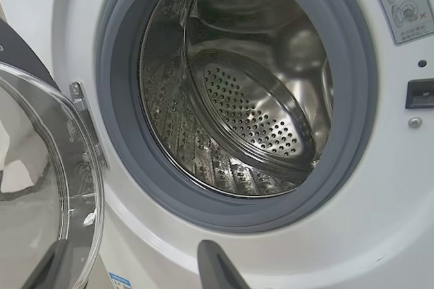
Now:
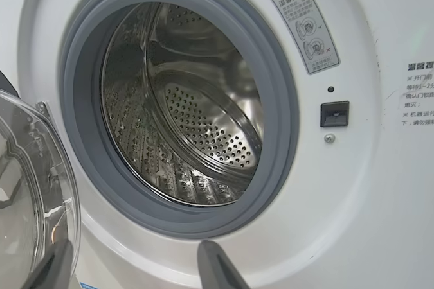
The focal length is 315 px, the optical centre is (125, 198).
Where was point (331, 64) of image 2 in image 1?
[425, 33]
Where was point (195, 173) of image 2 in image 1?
[233, 161]
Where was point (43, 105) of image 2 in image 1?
[77, 85]
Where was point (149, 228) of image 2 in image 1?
[186, 219]
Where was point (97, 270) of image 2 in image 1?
[126, 261]
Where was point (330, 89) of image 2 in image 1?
[421, 63]
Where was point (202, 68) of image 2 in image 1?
[247, 47]
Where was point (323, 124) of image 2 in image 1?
[409, 105]
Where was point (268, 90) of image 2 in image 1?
[342, 64]
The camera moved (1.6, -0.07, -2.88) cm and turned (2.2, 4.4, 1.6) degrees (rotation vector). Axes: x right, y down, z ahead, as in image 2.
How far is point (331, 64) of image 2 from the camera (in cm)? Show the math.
In image 1: (425, 33)
Lens distortion: too large to triangulate
Depth ≈ 24.2 cm
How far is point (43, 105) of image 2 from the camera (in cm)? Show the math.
In image 1: (77, 85)
Lens distortion: small
Corrected for the turn = (77, 85) rotated by (-2.2, -4.4, -1.6) degrees = (50, 99)
Disparity in x = 50 - 43 = 7 px, too small to triangulate
Depth ≈ 45.9 cm
